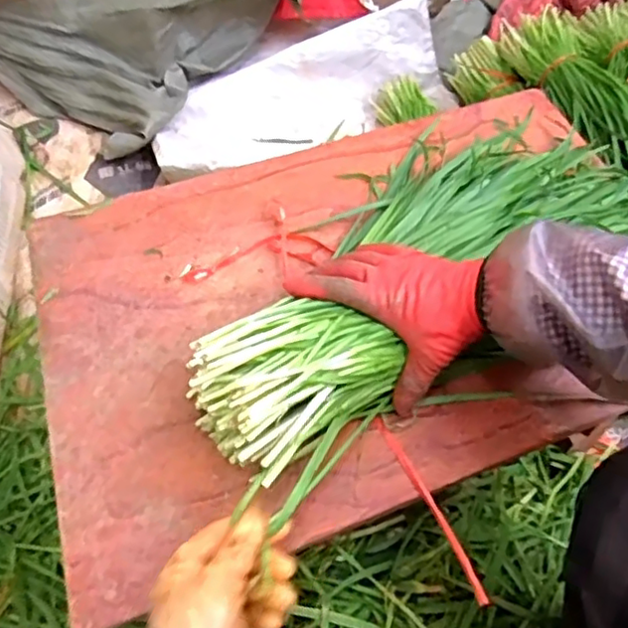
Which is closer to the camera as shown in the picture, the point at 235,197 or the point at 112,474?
the point at 112,474

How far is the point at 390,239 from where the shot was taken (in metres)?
0.584

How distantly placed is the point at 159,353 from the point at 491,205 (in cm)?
33.2

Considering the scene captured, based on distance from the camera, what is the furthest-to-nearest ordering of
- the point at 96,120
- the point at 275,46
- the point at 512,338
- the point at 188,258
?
the point at 275,46 > the point at 96,120 > the point at 188,258 > the point at 512,338

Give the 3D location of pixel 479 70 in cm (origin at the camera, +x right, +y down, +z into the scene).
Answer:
(29.1, -42.9, 105.3)

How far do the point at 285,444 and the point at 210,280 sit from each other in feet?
0.670

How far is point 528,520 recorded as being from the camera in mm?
655

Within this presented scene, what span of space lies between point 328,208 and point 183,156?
1.680 feet

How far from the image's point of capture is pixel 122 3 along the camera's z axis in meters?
1.182

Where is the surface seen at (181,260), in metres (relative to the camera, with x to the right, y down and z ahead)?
(-0.126, -0.055, 0.624)

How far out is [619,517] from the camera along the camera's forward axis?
0.407 metres

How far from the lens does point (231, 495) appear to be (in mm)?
510

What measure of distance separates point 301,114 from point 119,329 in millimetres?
747

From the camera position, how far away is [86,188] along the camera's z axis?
1136mm

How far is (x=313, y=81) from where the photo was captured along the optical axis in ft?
3.878

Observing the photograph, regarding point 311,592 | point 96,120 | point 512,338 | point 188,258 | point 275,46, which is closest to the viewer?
point 512,338

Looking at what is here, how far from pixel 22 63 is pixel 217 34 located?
0.382 m

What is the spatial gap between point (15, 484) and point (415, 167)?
658 mm

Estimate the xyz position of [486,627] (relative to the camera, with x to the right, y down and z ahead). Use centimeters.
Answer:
(14.1, 24.8, 53.9)

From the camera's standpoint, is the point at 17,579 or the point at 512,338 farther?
the point at 17,579

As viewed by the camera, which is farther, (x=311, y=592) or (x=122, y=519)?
(x=311, y=592)

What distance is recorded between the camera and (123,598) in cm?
48.1

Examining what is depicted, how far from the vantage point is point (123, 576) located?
0.487 m
